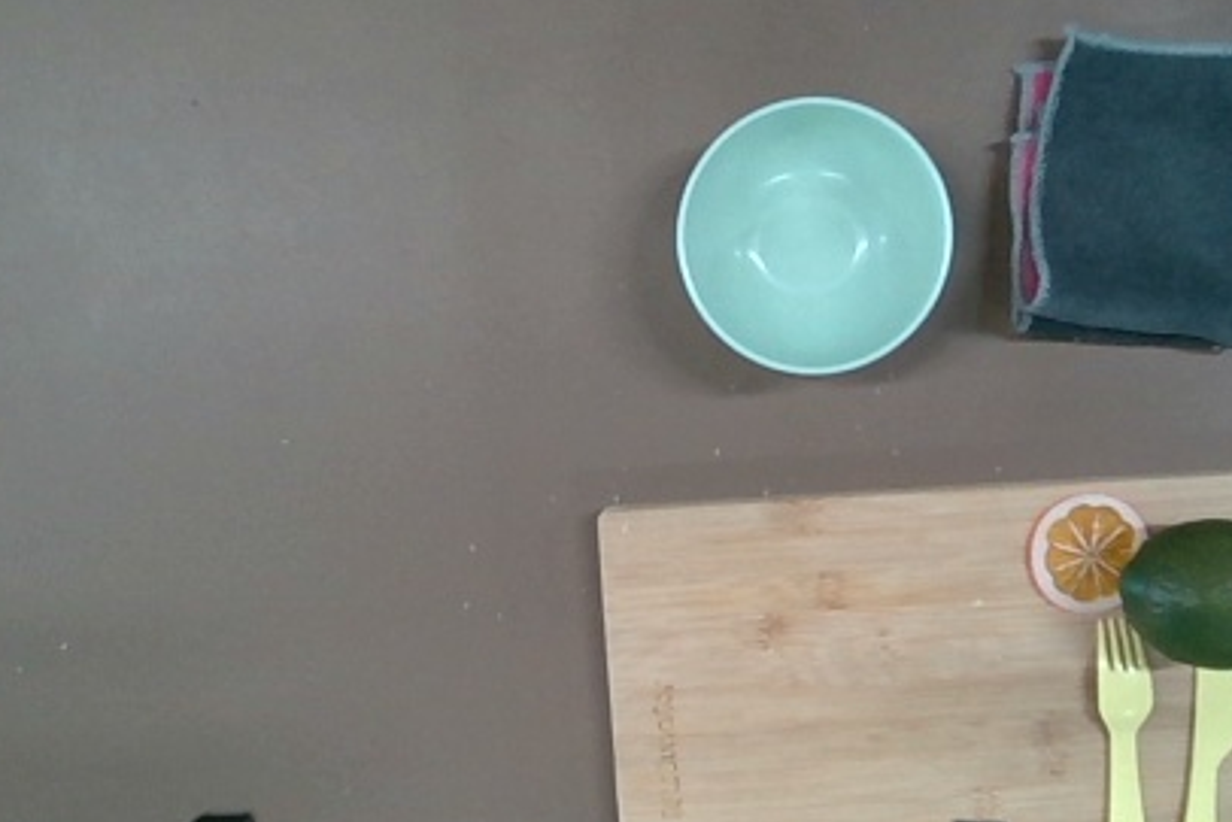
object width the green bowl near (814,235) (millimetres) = 121
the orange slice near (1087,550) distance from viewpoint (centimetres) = 55.4
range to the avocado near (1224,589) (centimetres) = 50.0
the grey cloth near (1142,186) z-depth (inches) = 21.2
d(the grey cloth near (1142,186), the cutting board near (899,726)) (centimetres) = 27.9
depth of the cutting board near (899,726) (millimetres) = 570
